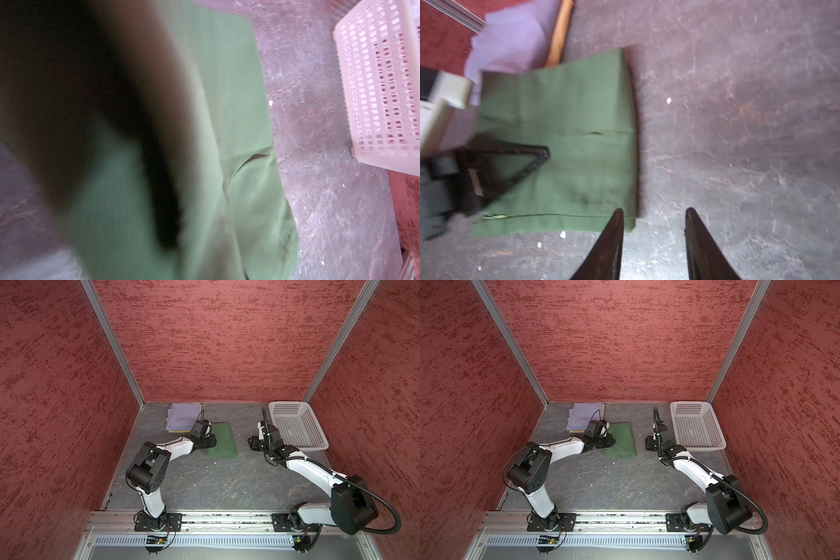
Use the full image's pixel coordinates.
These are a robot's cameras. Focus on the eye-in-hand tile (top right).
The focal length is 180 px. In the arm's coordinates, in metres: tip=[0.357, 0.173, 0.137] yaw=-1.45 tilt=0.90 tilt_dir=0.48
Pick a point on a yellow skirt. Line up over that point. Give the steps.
Yellow skirt: pixel (561, 31)
Spot straight below the gripper: (693, 203)
Gap right in the image ≈ -0.250 m
Gap up in the image ≈ 0.316 m
Image right, in the arm's axes = (cos(yaw), sin(yaw)) = (cos(-1.45), sin(-1.45)) = (0.121, -0.993)
Image up, in the arm's axes = (-sin(yaw), cos(yaw)) = (0.993, 0.121)
Move = gap right × image right + gap up × image up = -0.250 × (0.121, -0.993) + 0.316 × (0.993, 0.121) = (0.284, 0.286) m
Target = tip + move = (0.357, 0.173) + (0.284, 0.286) = (0.641, 0.459) m
Distance to move = √(0.284² + 0.286²) = 0.403 m
Lined up already (within 0.02 m)? 0.403 ≥ 0.02, so no
